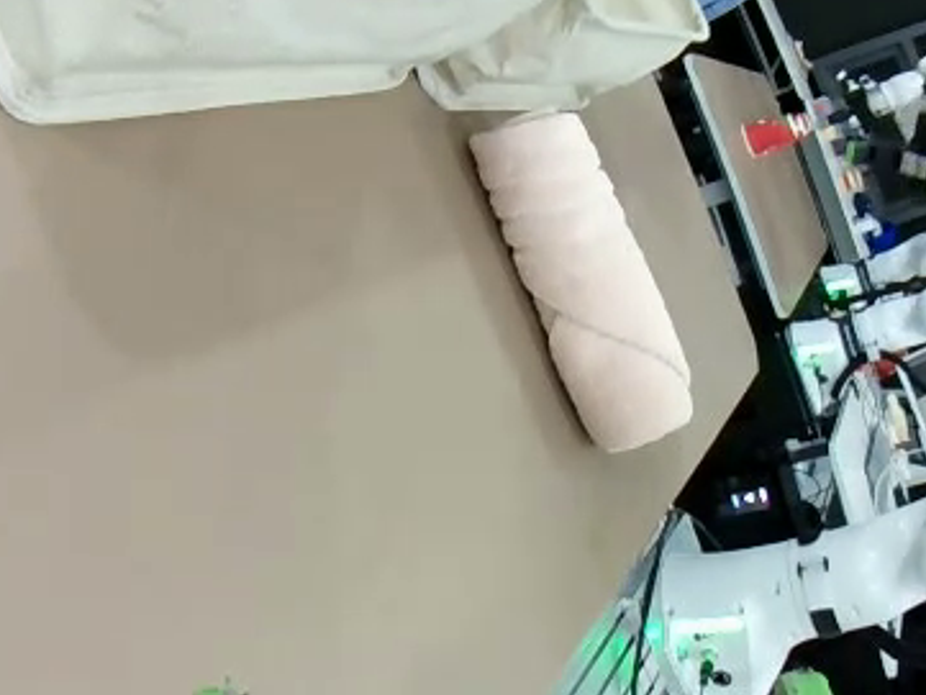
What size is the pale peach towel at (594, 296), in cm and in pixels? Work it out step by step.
Actual size ≈ 20.9 cm
Opposite edges: (524, 120), (652, 439)
Size in the image = sqrt((652 - 524)^2 + (439 - 120)^2) = 344 px
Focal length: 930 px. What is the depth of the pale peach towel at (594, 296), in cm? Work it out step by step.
Distance = focal length * actual size / size in the image = 930 * 20.9 / 344 = 56.5 cm
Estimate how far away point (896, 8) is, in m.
3.920
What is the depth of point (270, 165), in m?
0.390
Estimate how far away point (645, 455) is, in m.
0.681
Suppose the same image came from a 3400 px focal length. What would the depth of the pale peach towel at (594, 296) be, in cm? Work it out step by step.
Distance = focal length * actual size / size in the image = 3400 * 20.9 / 344 = 206.6 cm
